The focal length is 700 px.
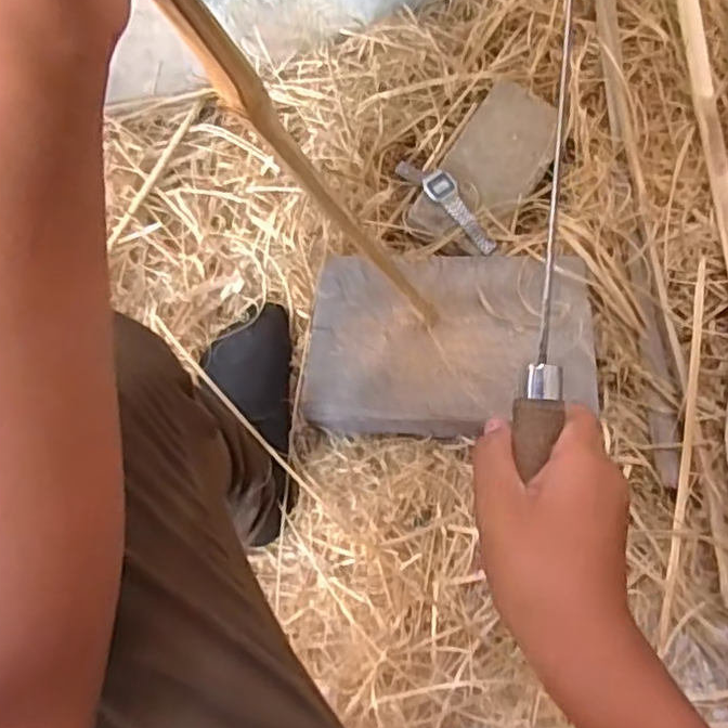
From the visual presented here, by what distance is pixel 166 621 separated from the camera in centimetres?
32.4

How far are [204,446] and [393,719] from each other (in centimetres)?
37.9

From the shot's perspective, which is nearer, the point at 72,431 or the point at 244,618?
the point at 72,431

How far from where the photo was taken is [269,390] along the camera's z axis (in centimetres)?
74.3

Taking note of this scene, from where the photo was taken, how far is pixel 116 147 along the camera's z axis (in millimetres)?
846

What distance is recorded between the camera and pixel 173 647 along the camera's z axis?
325 millimetres

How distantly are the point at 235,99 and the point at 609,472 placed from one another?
0.25 metres

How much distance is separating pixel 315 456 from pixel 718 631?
0.43 meters

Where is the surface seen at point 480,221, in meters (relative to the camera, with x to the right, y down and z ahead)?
(0.127, -0.155, 0.737)

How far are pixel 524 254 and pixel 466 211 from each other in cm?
8.6

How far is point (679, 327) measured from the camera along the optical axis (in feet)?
2.29

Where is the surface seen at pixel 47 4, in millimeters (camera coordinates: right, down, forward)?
(-77, -88, 173)

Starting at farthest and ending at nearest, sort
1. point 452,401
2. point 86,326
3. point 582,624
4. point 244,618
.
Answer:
point 452,401 > point 244,618 > point 582,624 > point 86,326

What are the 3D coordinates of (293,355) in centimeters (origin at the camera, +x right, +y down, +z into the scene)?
(-7.6, -1.1, 79.1)

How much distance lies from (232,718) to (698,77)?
753mm

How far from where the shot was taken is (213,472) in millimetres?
380

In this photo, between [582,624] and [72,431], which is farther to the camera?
[582,624]

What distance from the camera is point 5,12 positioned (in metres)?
0.17

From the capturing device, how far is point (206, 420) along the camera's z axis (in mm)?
382

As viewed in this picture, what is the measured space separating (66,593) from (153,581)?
0.243 feet

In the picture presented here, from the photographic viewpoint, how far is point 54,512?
0.24 metres

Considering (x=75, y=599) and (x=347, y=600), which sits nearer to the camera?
(x=75, y=599)

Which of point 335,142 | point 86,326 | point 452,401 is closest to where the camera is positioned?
point 86,326
